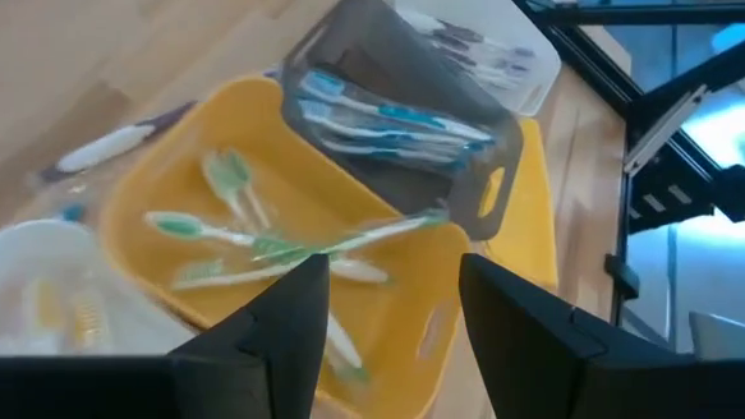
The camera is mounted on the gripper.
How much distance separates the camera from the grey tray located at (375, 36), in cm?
37.9 centimetres

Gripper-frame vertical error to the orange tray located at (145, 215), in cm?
3.5 centimetres down

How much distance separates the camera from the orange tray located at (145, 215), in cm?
23.1 centimetres

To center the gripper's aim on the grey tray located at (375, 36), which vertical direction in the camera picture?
up

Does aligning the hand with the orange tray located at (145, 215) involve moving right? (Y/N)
N

